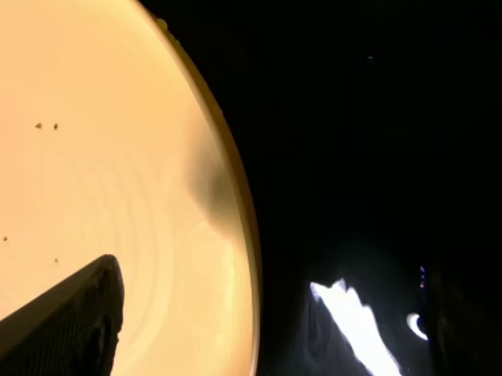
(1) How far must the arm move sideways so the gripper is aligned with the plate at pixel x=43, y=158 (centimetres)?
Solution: 6.8 centimetres left to line up with the plate at pixel x=43, y=158.
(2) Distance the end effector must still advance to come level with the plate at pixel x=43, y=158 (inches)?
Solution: Close to 1.7 inches.
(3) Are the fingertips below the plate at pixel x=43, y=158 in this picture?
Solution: Yes.
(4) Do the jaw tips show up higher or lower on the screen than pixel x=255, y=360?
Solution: The jaw tips are higher in the photo.
